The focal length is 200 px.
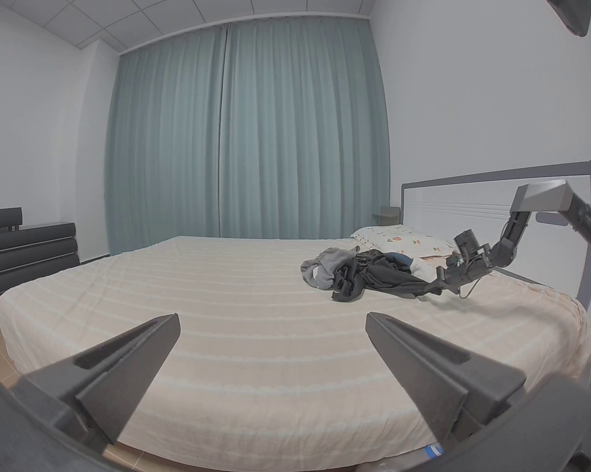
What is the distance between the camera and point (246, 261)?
1020 mm

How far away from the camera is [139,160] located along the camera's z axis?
1.786 meters

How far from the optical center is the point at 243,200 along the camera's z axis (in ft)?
6.200

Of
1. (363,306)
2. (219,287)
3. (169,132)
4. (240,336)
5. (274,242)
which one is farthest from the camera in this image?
(169,132)

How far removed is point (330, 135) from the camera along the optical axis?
5.925 ft

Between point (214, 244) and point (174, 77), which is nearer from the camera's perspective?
point (214, 244)

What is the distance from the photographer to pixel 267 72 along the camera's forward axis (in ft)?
5.489

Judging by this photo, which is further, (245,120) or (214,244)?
(245,120)

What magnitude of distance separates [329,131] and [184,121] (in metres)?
1.520

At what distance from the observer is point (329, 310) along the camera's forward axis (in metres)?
0.571

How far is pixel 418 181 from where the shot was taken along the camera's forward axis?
141.3 centimetres

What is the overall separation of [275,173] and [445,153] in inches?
54.72

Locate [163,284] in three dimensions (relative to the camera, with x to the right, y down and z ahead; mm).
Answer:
(-491, 192, 659)

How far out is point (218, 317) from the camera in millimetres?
505

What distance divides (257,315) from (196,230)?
1.682 m

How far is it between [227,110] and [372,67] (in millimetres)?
1609

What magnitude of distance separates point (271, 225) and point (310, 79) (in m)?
1.548

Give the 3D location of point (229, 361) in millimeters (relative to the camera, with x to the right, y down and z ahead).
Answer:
(-124, 252, 354)

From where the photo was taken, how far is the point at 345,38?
5.287 feet

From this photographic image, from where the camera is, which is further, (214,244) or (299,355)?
(214,244)

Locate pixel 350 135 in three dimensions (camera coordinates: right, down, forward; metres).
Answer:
(0.555, -0.964, 1.816)

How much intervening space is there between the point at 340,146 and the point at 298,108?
0.555m

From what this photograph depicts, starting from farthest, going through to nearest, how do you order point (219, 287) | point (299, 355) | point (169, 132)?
point (169, 132), point (219, 287), point (299, 355)
